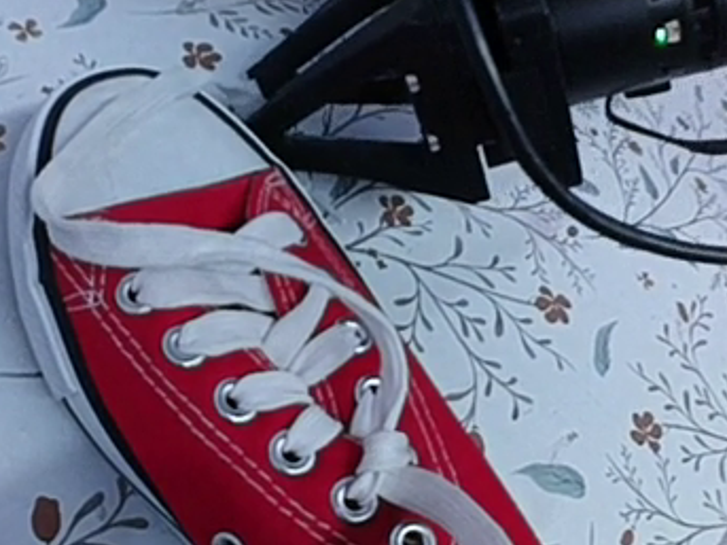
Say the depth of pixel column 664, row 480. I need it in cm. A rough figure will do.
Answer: 26 cm.
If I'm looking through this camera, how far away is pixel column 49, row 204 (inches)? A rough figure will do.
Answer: 6 in.
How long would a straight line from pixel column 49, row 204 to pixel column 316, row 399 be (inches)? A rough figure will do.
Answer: 3 in.
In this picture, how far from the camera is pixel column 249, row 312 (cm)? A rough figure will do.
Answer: 16 cm.
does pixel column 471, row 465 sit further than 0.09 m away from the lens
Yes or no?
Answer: Yes.
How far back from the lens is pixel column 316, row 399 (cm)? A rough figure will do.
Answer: 16 cm.
